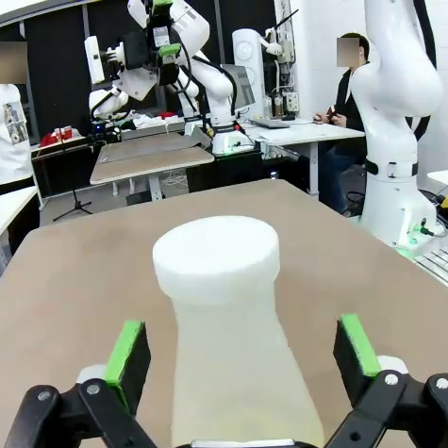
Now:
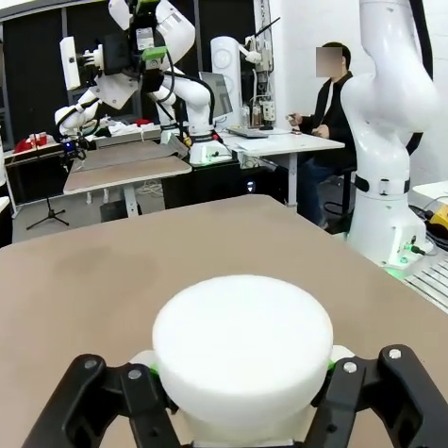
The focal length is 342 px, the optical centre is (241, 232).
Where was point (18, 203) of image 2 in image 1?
[44, 195]
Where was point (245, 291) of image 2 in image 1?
[223, 220]
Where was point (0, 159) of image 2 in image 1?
[27, 152]
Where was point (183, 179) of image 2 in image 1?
[206, 169]
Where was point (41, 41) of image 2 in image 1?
[63, 38]
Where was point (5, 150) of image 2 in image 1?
[31, 144]
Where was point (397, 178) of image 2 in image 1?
[405, 161]
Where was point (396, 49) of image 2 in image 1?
[399, 38]
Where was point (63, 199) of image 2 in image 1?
[90, 191]
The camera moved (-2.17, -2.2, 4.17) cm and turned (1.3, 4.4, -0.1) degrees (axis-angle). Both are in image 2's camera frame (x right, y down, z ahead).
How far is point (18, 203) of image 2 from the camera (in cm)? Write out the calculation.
Match in image 1: (44, 195)
Lens distortion: too large to triangulate
Depth ≈ 371.4 cm
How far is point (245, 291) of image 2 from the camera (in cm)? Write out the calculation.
Match in image 1: (223, 220)
Lens distortion: small
Without the rotation = (223, 220) rotated by (-1.3, -4.4, 0.1) degrees = (197, 228)
Disparity in y = 228 - 291 = -63 px
Pixels from centre = 228 - 232 = -4 px
Depth = (focal length * move down - pixels from centre * move ahead) / disparity = (342 * (-2.2) - (-4) * 4.17) / (-63) = (-752.4 - (-16.68)) / (-63) = -735.72 / (-63) = 11.7 cm
